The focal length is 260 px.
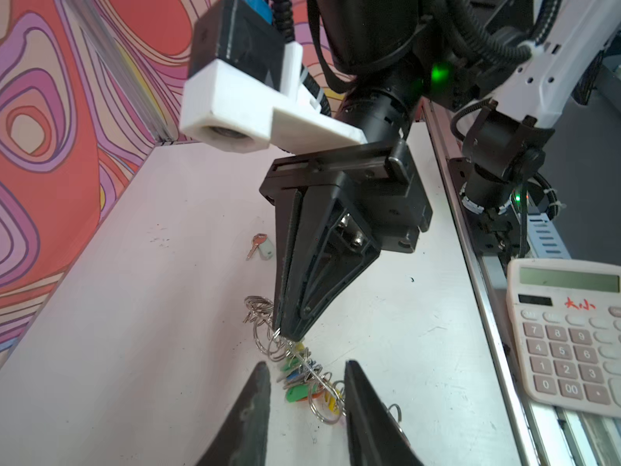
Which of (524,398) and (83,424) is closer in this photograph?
(524,398)

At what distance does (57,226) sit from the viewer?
0.52 m

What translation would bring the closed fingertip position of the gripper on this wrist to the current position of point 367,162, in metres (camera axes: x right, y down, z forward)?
(0.032, -0.085, 0.045)

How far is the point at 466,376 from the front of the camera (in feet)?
1.01

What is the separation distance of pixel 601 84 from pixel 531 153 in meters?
0.44

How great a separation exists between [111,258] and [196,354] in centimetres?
29.2

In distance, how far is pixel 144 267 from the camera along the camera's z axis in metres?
0.48

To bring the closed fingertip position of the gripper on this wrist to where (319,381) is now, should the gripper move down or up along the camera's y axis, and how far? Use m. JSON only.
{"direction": "down", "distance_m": 0.123}

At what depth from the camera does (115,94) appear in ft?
2.10

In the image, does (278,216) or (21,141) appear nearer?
(278,216)

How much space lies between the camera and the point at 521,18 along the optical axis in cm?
20.0

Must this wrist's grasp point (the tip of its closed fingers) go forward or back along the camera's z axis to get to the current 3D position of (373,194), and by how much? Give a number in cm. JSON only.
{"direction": "forward", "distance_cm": 5.2}

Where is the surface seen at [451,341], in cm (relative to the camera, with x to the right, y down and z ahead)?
(17.7, 12.7, 33.2)

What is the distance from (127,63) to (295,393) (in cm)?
79.0

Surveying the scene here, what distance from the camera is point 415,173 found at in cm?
14.6

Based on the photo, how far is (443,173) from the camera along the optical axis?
493 mm

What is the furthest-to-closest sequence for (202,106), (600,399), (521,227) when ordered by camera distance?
(521,227) > (600,399) > (202,106)

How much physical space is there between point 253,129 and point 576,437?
1.321 feet

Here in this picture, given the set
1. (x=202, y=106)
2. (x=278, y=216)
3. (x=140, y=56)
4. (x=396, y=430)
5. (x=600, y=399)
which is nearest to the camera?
(x=396, y=430)

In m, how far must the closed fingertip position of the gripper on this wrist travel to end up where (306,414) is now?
0.26

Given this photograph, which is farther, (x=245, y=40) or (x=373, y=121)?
(x=373, y=121)

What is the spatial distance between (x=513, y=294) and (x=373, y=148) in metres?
0.30

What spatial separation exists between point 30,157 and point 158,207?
0.739 feet

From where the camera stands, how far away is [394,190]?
14.2 centimetres

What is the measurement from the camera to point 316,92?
15.6 cm

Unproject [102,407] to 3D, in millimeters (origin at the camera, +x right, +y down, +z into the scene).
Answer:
(-281, 220, 351)

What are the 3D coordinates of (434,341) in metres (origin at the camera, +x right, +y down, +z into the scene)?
(0.157, 0.128, 0.335)
